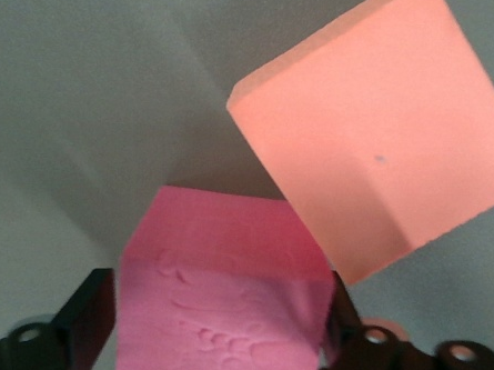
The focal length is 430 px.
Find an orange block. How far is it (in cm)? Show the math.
Position in the image: (377, 123)
Edge pixels: (281, 188), (484, 72)
Size in the image = sqrt((484 - 281)^2 + (188 - 72)^2) = 234 px
True size: about 5.8 cm
Depth = focal length * true size / size in the image = 430 * 5.8 / 234 = 10.7 cm
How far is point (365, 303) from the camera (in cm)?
18.9
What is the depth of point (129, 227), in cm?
18.3
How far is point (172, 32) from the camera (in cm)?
16.4
